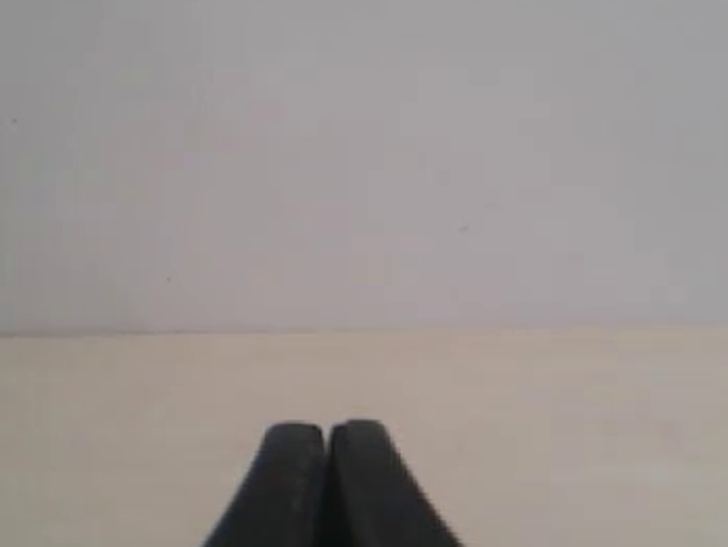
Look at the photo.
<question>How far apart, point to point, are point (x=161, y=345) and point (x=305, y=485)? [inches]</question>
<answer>24.8 inches</answer>
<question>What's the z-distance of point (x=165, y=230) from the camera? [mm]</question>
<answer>698 millimeters</answer>
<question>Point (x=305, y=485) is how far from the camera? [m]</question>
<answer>0.100 meters</answer>
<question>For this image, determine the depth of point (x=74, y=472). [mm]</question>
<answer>583 millimeters</answer>
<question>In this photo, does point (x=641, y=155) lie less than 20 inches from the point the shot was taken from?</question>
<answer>no</answer>
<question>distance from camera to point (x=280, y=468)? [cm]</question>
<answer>10.4 centimeters</answer>
